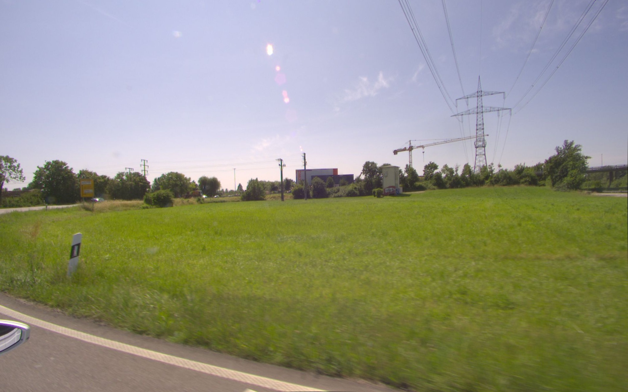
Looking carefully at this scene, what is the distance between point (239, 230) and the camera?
17.7 meters

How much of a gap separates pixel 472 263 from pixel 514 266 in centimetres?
101

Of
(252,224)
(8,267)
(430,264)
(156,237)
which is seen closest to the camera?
(8,267)

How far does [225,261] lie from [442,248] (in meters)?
7.34

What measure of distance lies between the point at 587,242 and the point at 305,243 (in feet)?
34.4

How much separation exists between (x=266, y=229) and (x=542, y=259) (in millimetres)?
14380

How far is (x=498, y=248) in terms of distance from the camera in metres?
10.6

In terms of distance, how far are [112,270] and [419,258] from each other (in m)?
8.40

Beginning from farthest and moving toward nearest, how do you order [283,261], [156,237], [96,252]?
[156,237] → [96,252] → [283,261]

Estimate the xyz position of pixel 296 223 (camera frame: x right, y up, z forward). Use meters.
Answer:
(-1.24, -1.47, 22.32)

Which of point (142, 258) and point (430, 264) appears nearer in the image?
point (430, 264)

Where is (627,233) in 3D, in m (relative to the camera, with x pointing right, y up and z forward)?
(13.46, -1.31, 13.78)

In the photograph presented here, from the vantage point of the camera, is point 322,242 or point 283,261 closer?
point 283,261

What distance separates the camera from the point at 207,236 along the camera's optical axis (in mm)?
16235

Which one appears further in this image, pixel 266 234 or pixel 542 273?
pixel 266 234

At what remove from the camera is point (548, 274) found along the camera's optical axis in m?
7.68

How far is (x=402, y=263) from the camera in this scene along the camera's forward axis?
9466 millimetres

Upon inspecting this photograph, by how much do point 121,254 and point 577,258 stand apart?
14.3m

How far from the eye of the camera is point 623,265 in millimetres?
8290

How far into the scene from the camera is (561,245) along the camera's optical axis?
11.0 metres

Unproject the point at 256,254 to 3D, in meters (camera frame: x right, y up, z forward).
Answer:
(-1.93, -1.71, 10.75)

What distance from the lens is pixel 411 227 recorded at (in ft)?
60.2

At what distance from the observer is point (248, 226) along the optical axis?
22004mm
